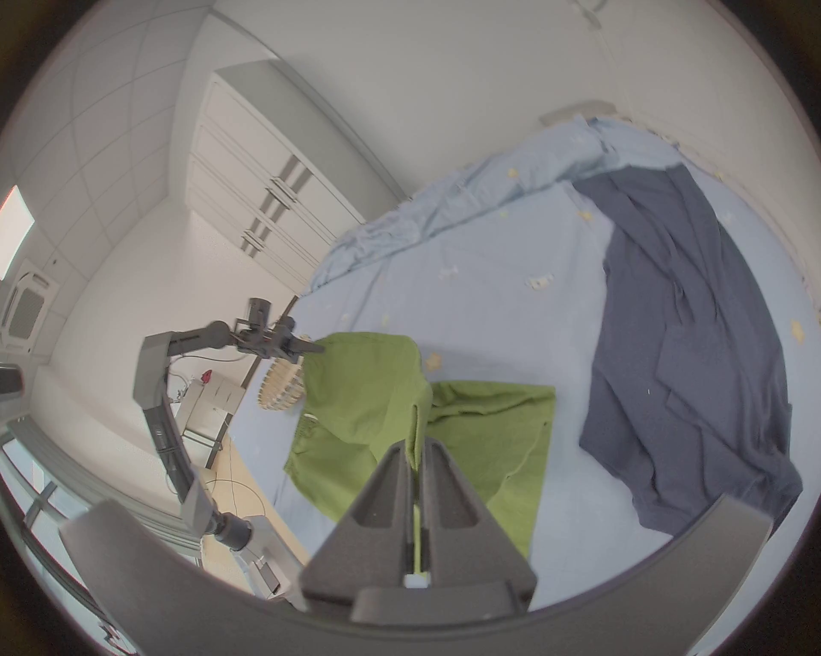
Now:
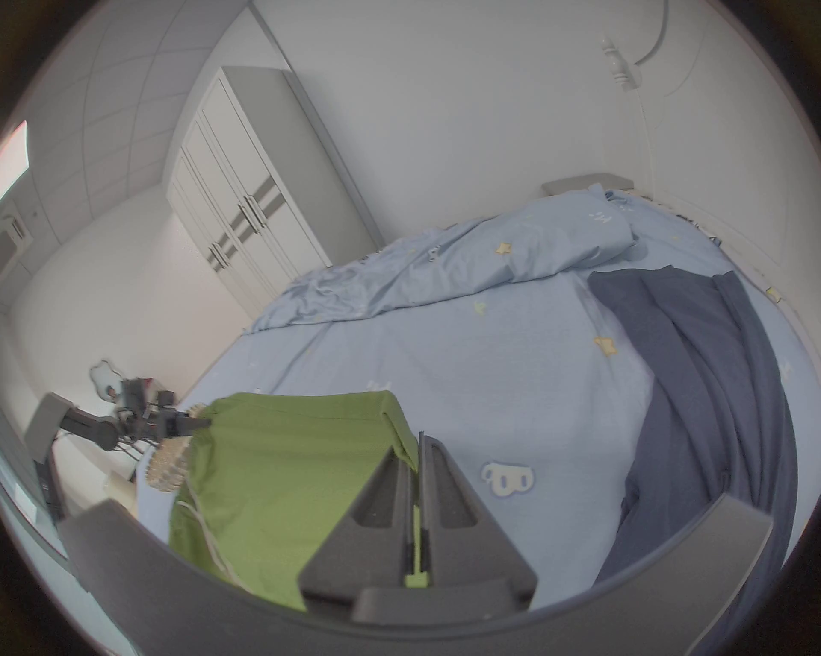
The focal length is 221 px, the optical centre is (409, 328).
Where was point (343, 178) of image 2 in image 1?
[355, 144]
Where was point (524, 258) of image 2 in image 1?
[528, 176]
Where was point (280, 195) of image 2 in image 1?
[306, 169]
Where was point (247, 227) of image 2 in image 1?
[278, 206]
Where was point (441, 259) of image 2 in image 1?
[468, 188]
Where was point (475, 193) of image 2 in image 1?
[480, 134]
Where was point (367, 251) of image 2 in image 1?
[396, 203]
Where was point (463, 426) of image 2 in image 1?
[508, 268]
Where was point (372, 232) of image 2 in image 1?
[394, 190]
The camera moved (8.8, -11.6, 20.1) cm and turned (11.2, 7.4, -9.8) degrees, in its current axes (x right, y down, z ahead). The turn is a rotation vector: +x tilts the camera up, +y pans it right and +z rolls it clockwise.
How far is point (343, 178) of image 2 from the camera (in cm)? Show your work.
Same point in image 1: (355, 144)
Lens distortion: too large to triangulate
Depth by eye ≈ 132.7 cm
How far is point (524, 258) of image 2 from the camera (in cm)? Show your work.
Same point in image 1: (528, 176)
Lens distortion: too large to triangulate
Depth by eye ≈ 38.6 cm
